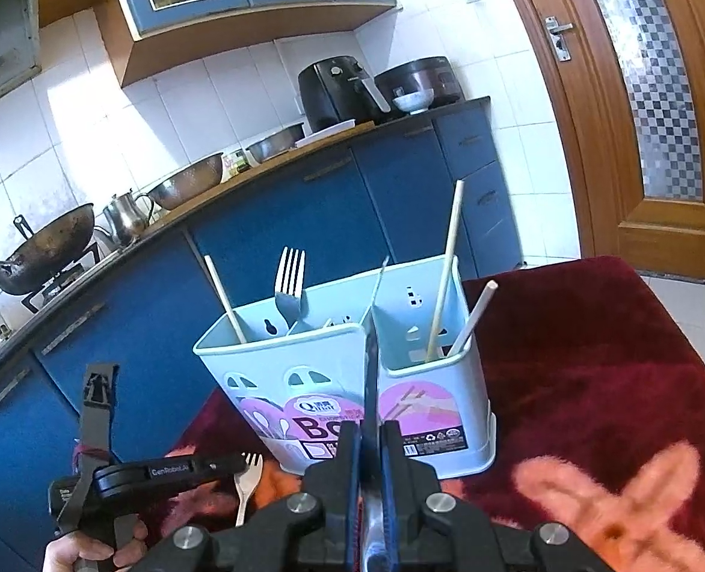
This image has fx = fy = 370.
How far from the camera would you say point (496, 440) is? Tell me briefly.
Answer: In camera coordinates, point (496, 440) has a depth of 24.7 cm.
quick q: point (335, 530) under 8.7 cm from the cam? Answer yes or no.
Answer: yes
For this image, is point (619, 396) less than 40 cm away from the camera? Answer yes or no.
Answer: yes
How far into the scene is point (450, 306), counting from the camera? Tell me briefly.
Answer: Point (450, 306) is at a depth of 24.0 cm.
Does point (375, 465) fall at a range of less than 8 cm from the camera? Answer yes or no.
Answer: no
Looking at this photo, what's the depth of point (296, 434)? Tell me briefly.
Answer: Measured from the camera, point (296, 434) is 25.4 cm away.
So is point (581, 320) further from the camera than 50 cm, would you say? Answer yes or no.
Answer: no
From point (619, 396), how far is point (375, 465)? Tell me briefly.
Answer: The straight-line distance between point (619, 396) and point (375, 465) is 24.0 cm.
